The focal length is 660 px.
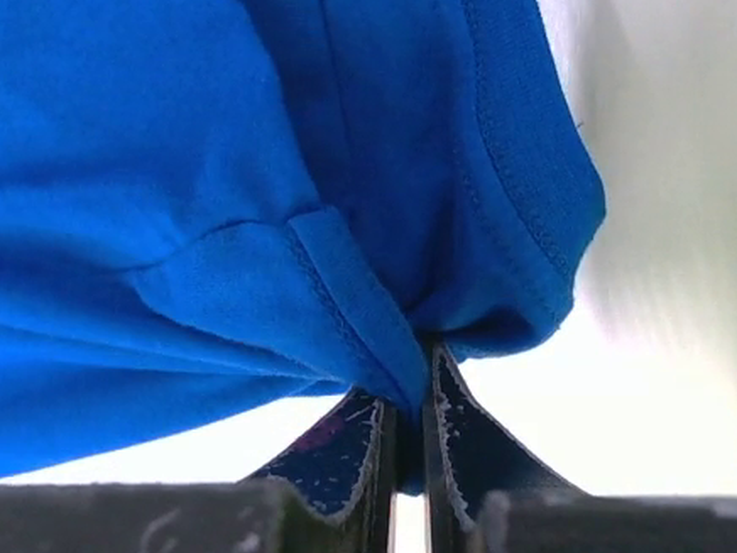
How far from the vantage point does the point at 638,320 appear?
14.9 cm

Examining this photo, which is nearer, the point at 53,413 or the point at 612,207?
the point at 612,207

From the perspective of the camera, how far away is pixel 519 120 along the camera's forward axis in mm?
130

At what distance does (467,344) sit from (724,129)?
69 millimetres

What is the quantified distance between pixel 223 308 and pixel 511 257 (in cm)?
6.2

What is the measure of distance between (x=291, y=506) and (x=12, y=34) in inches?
5.73

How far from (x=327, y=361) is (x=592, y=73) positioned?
0.259 ft

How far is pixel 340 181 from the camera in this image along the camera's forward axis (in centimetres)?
14.5

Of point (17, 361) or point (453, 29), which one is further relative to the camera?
point (17, 361)

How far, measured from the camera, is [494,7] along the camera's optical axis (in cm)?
12.5

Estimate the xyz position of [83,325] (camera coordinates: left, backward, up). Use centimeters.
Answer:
(6.4, -15.5, -1.1)

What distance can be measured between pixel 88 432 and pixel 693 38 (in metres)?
0.165

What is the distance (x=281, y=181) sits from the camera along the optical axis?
14.2 centimetres

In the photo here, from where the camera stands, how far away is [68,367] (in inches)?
6.68

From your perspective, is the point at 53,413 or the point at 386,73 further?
the point at 53,413

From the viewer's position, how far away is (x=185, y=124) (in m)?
0.145

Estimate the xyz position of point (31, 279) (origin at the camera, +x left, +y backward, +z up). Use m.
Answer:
(0.076, -0.158, -0.001)

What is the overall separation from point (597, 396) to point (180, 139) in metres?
0.115

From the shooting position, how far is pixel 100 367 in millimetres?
168

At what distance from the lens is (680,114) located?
0.127 meters

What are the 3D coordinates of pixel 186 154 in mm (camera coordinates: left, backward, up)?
(39, -146, 26)
